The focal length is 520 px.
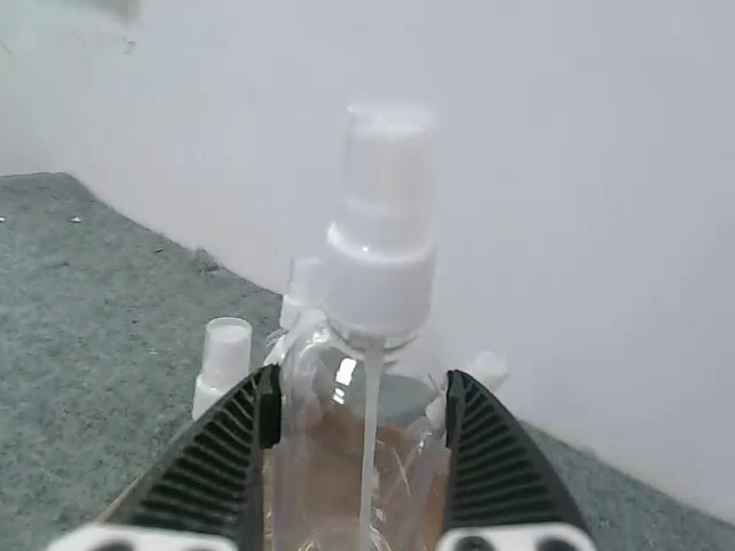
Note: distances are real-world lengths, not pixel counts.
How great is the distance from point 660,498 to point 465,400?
0.357 m

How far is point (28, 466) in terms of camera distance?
0.296 m

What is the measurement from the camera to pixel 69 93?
1.910 ft

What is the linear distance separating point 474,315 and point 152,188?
0.374m

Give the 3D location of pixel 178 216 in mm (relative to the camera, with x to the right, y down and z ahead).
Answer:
(-214, -64, 557)

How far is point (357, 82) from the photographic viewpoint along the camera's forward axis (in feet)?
1.400

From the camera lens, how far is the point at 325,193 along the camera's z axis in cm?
46.9

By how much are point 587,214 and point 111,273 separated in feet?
1.365

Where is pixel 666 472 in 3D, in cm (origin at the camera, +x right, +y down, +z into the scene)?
(22.4, 15.3, 40.4)

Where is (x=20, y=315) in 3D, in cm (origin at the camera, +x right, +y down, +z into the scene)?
(-28.0, 3.0, 40.6)

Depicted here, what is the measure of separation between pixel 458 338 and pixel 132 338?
267mm

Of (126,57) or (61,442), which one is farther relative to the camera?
(126,57)

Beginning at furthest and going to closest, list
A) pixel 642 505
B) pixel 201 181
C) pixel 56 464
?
pixel 201 181 → pixel 642 505 → pixel 56 464

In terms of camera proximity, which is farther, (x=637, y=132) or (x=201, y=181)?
(x=201, y=181)

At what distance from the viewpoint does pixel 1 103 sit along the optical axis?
64.3 cm

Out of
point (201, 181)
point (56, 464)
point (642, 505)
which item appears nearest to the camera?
point (56, 464)

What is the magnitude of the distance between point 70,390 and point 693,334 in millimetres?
435

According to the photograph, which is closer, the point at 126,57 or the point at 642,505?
the point at 642,505

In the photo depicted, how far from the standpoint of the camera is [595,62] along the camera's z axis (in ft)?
1.145

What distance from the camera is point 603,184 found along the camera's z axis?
0.367 metres

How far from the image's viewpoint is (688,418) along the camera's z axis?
1.273ft

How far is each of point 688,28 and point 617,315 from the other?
0.643 feet

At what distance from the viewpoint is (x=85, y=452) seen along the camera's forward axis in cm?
31.3
